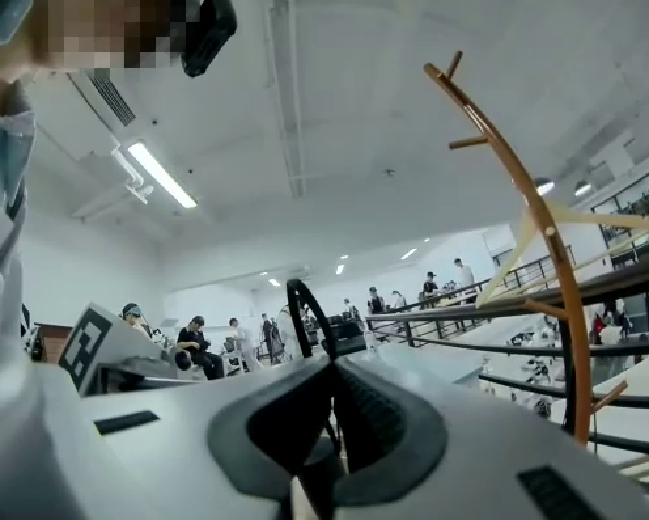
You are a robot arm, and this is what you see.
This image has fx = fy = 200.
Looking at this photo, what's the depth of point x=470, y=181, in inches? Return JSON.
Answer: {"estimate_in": 138.7}
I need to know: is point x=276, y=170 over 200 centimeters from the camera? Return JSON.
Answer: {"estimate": true}
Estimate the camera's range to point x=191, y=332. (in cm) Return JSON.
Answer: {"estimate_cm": 299.1}
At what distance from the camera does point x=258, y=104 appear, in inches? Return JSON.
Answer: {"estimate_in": 71.6}
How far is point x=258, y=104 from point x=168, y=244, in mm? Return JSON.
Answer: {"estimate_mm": 3185}
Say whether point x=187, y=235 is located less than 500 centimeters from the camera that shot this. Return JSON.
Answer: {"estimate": true}
